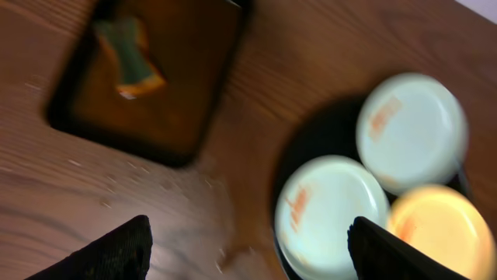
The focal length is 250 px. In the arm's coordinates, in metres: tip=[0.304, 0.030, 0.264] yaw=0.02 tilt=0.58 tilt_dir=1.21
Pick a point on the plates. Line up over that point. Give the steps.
Plates: pixel (330, 214)
Spot straight below the gripper: (204, 179)
Gap right in the picture ≈ 0.196 m
Gap up in the picture ≈ -0.056 m
Picture right, in the arm's axes = (cos(yaw), sin(yaw)) = (cos(0.02), sin(0.02)) = (1.000, 0.020)
Picture up, in the arm's axes = (-sin(yaw), cos(yaw)) = (-0.020, 1.000)
Move = gap right × picture right + gap up × picture up = 0.196 × (1.000, 0.020) + (-0.056) × (-0.020, 1.000) = (0.197, -0.052) m
New position = tip + move = (0.304, 0.030) + (0.197, -0.052) = (0.501, -0.022) m
Distance to move = √(0.197² + (-0.052)²) = 0.204 m
Lined up already (within 0.02 m)? 0.204 ≥ 0.02, so no
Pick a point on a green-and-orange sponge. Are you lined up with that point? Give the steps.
Green-and-orange sponge: pixel (127, 54)
Spot straight below the gripper: (204, 179)
Gap right in the picture ≈ -0.105 m
Gap up in the picture ≈ 0.163 m
Picture right, in the arm's axes = (cos(yaw), sin(yaw)) = (cos(0.02), sin(0.02)) = (1.000, 0.020)
Picture up, in the arm's axes = (-sin(yaw), cos(yaw)) = (-0.020, 1.000)
Move = gap right × picture right + gap up × picture up = -0.105 × (1.000, 0.020) + 0.163 × (-0.020, 1.000) = (-0.108, 0.161) m
New position = tip + move = (0.304, 0.030) + (-0.108, 0.161) = (0.196, 0.191) m
Distance to move = √((-0.108)² + 0.161²) = 0.194 m
Lined up (within 0.02 m)? 0.194 ≥ 0.02, so no
